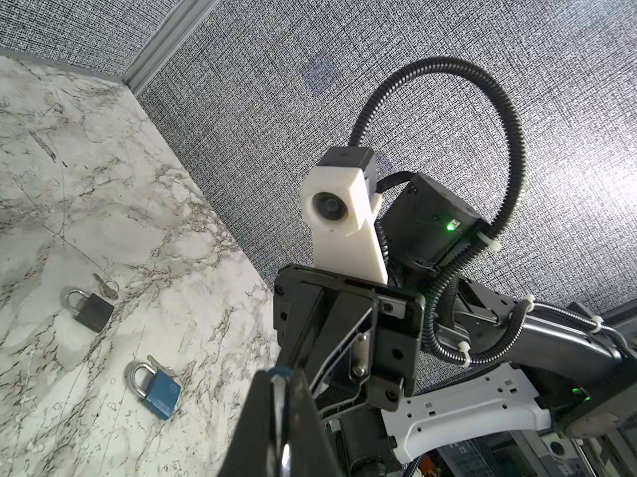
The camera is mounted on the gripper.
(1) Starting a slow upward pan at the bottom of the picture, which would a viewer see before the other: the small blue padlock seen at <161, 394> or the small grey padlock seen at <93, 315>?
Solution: the small blue padlock
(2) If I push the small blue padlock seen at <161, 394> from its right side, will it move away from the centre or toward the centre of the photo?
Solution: away from the centre
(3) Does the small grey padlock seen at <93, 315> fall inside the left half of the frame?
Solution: yes
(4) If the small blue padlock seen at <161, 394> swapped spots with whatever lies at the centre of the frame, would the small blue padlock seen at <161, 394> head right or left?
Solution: right
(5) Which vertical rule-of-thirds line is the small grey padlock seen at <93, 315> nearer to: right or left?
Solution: left
